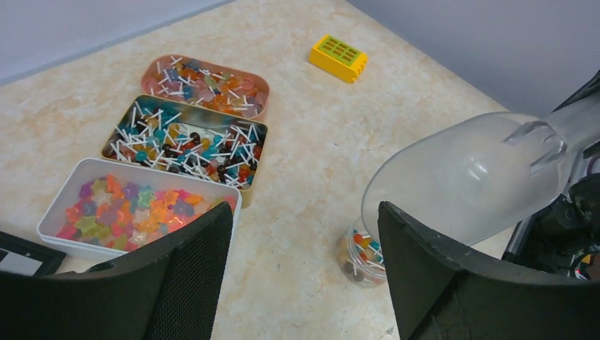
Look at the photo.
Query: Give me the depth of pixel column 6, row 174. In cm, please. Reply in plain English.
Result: In this image, the depth of pixel column 6, row 174 is roughly 37.9 cm.
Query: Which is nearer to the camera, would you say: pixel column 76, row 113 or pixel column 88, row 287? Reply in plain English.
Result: Checking pixel column 76, row 113 against pixel column 88, row 287, the one with less depth is pixel column 88, row 287.
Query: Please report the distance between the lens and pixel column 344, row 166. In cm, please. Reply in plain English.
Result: The depth at pixel column 344, row 166 is 49.0 cm.
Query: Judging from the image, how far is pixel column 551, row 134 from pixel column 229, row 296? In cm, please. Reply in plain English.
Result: A string stretched from pixel column 551, row 134 to pixel column 229, row 296 would measure 33.8 cm.
